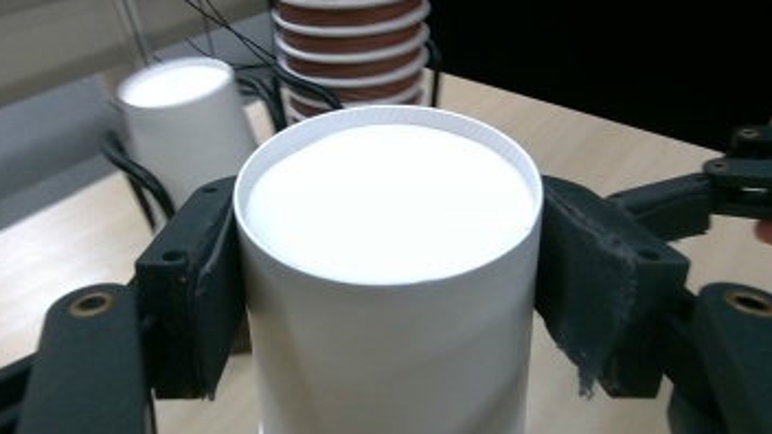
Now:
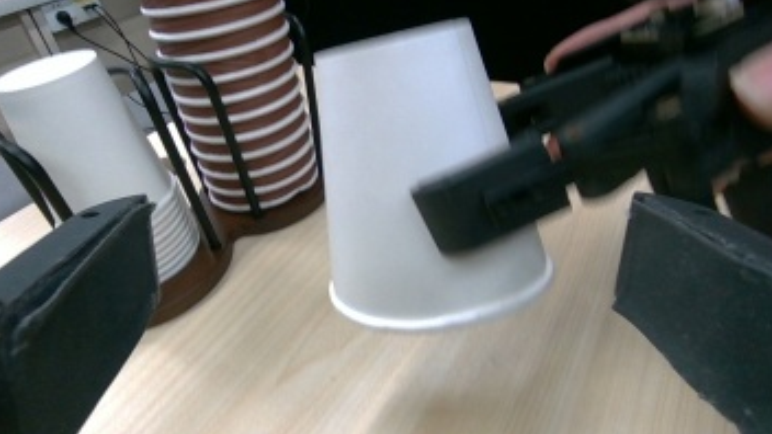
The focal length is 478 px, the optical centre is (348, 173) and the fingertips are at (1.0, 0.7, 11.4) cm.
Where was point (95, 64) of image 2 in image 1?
[231, 85]
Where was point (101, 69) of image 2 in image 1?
[236, 89]
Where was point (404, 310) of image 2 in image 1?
out of view
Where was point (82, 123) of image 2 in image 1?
[208, 146]
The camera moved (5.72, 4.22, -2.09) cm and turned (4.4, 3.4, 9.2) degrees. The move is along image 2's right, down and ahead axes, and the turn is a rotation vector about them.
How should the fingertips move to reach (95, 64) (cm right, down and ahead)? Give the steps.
In image 1: (231, 85)
Lens distortion: small
With the camera's turn undone = (231, 85) rotated by (-4.4, -3.4, -9.2) degrees = (192, 143)
Shift in x = 192 − 95 = 97 px
Pixels from centre = 192 − 348 = -156 px
Depth = (focal length × move right − pixels from centre × move ahead) ÷ shift = (478 × 5.72 − (-156) × (-2.09)) ÷ 97 = (2734.16 − 326.04) ÷ 97 = 2408.12 ÷ 97 = 24.8 cm
Right of the camera = (x − centre x) × depth ÷ focal length = (95 − 348) × 24.8 ÷ 478 = -13.1 cm
Down from the camera = (y − centre y) × depth ÷ focal length = (64 − 173) × 24.8 ÷ 478 = -5.7 cm
Offset = (right, down, depth) − fingertips = (-13.1, -5.7, 24.8) − (1.0, 0.7, 11.4) = (-14.1, -6.4, 13.4) cm
Is that point where the fingertips would close? no
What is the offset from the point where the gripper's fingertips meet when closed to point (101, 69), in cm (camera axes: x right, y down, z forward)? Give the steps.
In image 1: (236, 89)
Lens distortion: small
With the camera's turn undone = (236, 89) rotated by (-4.4, -3.4, -9.2) degrees = (198, 147)
Shift in x = 198 − 101 = 97 px
Pixels from centre = 198 − 348 = -150 px
Depth = (focal length × move right − pixels from centre × move ahead) ÷ shift = (478 × 5.72 − (-150) × (-2.09)) ÷ 97 = (2734.16 − 313.5) ÷ 97 = 2420.66 ÷ 97 = 25.0 cm
Right of the camera ≈ -13.1 cm
Down from the camera ≈ -5.5 cm
Offset = (right, down, depth) − fingertips = (-13.1, -5.5, 25.0) − (1.0, 0.7, 11.4) = (-14.1, -6.2, 13.6) cm
Is that point where the fingertips would close? no
